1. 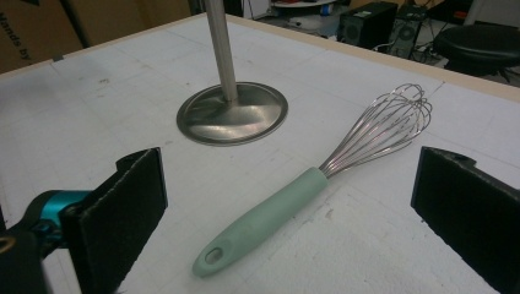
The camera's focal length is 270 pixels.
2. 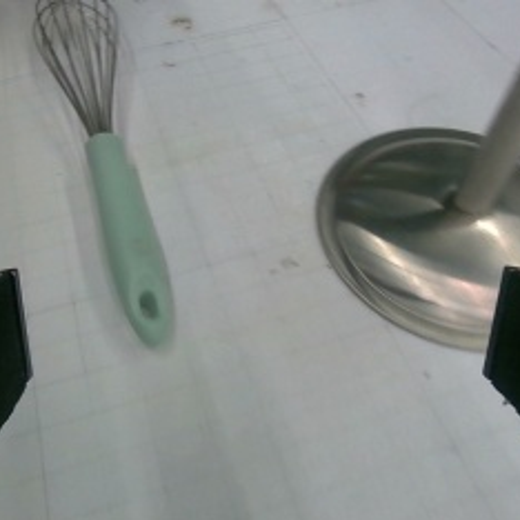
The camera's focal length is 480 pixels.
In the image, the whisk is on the left.
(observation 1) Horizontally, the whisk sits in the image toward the right.
